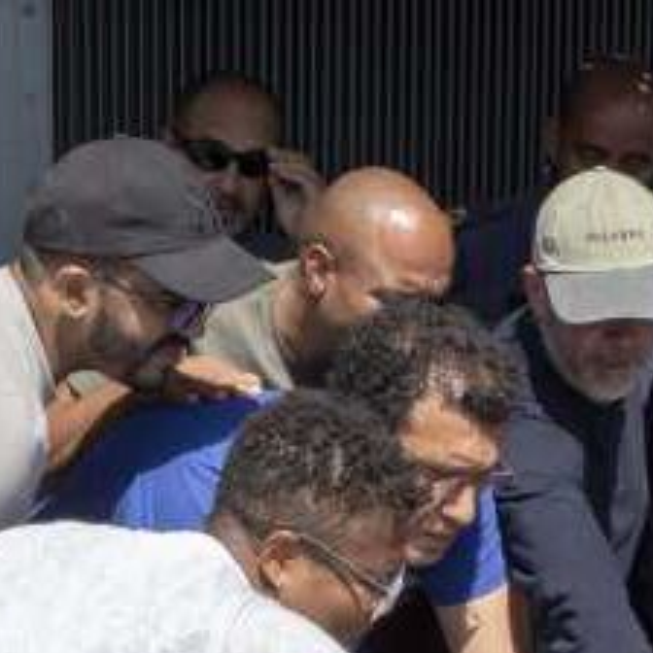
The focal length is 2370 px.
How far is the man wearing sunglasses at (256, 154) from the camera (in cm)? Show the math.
Edges: (191, 82), (299, 239)
Physical size ~ 32.5 cm
Size in the image = sqrt((299 - 191)**2 + (239 - 82)**2) = 191 px
Depth = focal length * physical size / size in the image = 2370 * 32.5 / 191 = 403.3 cm
